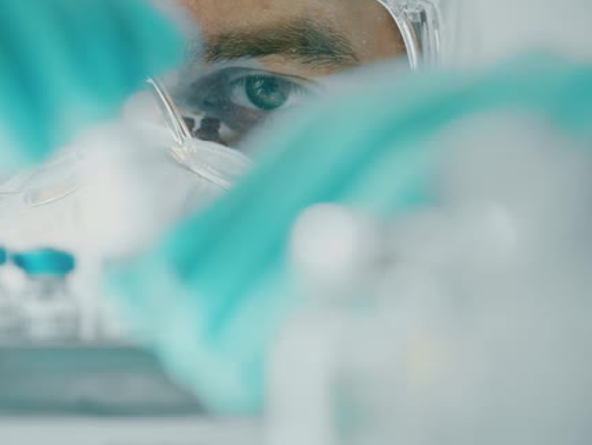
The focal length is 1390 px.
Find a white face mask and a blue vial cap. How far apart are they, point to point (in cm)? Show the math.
White face mask: at (101, 195), depth ≈ 46.4 cm
Blue vial cap: at (44, 261), depth ≈ 45.9 cm
Gap across the image ≈ 2.9 cm
Depth gap = 46.4 - 45.9 = 0.5 cm
Straight-line distance = √(gap across the image² + depth gap²) = √(2.9² + 0.5²) = 2.9 cm
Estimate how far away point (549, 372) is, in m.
0.409
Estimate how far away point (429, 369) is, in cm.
40.0
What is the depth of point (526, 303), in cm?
40.8
